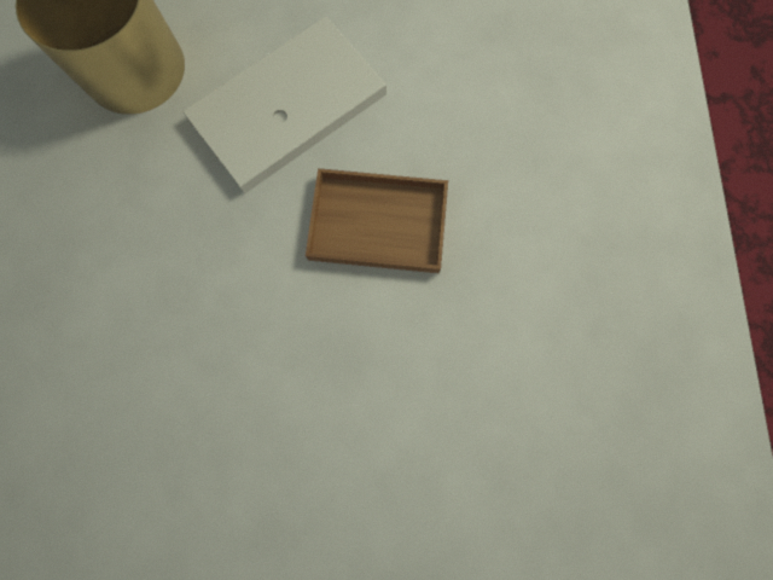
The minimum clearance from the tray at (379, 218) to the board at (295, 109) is 2.2 cm.
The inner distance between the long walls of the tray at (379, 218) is 6.0 cm.
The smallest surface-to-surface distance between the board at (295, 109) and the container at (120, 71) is 2.4 cm.
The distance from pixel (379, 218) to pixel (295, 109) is 10.1 cm.
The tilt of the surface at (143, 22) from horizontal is 90 degrees.
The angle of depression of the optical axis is 78 degrees.
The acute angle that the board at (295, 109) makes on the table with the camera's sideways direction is 38 degrees.
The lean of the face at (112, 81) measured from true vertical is 1 degree.
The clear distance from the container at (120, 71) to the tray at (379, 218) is 13.2 cm.
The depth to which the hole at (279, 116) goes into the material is 0.3 cm.
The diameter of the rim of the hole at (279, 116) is 1.1 cm.
